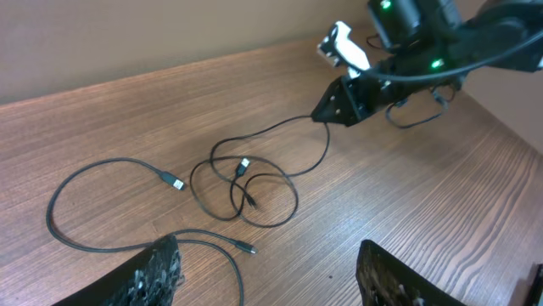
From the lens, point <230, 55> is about 63.6 cm away.
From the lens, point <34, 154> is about 38.8 cm away.
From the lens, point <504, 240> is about 54.9 cm away.
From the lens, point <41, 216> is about 34.7 cm away.
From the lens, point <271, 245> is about 40.9 cm away.
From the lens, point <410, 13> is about 29.3 cm away.
